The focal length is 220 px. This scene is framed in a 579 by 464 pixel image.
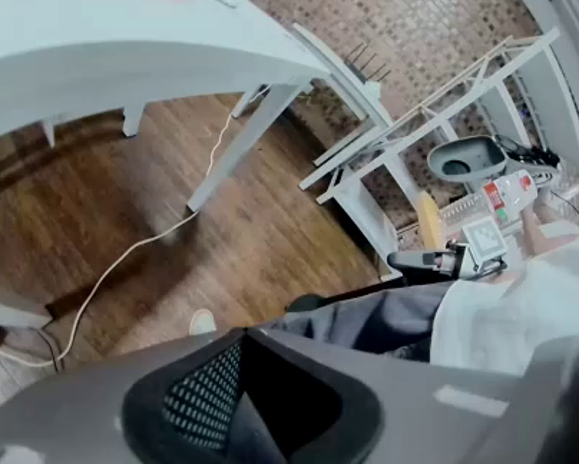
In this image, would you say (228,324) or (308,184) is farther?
(308,184)

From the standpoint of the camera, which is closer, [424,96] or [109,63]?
[109,63]

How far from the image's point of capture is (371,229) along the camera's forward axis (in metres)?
1.86

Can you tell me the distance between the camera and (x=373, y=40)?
1.45 m

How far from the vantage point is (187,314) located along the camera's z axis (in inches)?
29.40

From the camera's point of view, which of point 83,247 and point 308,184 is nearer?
point 83,247

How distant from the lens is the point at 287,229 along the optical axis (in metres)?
1.36

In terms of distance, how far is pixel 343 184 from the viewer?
161.0 cm

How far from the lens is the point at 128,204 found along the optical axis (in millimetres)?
722

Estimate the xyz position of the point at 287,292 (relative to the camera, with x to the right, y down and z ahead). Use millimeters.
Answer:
(-6, 330, 1160)

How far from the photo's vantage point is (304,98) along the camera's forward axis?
1.91 m

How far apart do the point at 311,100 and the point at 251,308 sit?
6.295ft

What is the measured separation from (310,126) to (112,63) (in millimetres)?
2226

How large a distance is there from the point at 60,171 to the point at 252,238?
3.157 feet

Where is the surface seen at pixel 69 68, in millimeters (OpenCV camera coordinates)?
(-125, -100, 66)

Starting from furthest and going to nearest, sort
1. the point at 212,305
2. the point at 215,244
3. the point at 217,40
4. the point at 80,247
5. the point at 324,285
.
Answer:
the point at 324,285 > the point at 215,244 > the point at 212,305 > the point at 80,247 > the point at 217,40

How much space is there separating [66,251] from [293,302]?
1.04 meters

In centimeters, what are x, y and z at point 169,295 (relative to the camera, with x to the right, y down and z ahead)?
(-44.8, 25.3, 72.6)

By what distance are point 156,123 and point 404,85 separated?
1.97m

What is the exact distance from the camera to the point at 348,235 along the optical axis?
190.7 centimetres

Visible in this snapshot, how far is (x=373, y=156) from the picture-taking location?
6.445ft

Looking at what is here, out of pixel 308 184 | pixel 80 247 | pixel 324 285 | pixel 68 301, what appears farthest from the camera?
pixel 308 184

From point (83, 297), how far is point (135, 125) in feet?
2.64
